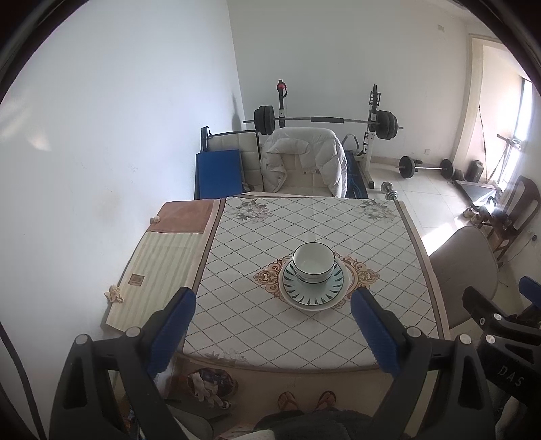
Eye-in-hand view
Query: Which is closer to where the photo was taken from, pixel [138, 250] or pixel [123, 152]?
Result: pixel [123, 152]
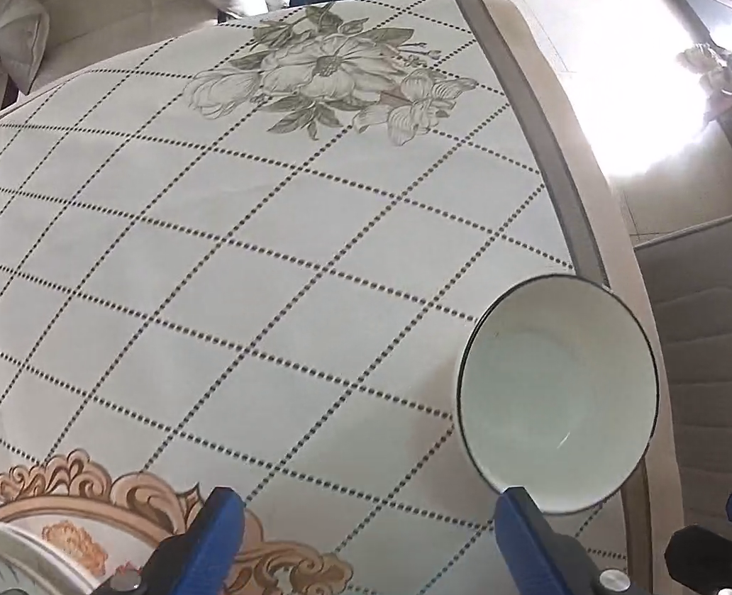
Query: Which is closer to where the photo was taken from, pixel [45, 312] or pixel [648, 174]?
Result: pixel [45, 312]
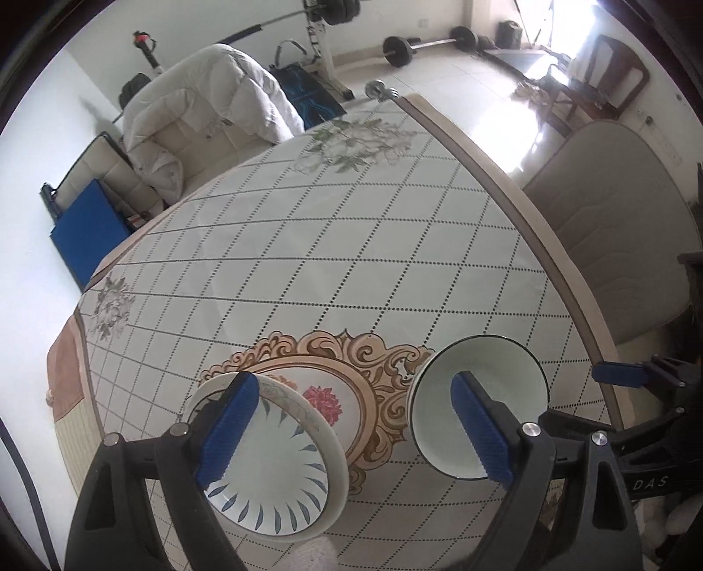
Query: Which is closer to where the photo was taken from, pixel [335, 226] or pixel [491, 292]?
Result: pixel [491, 292]
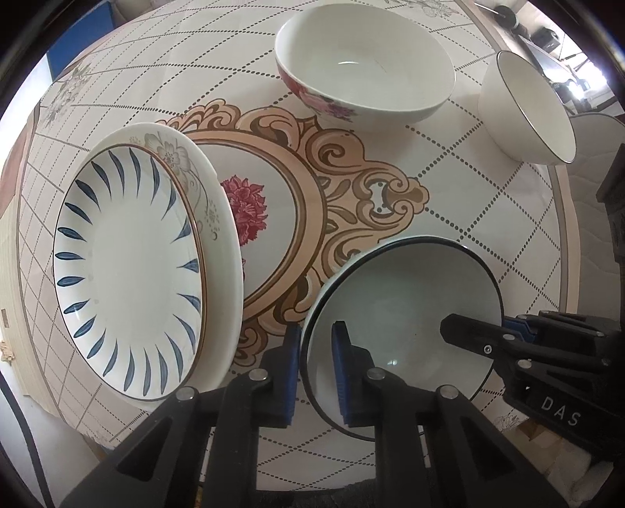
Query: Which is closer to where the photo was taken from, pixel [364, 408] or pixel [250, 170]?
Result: pixel [364, 408]
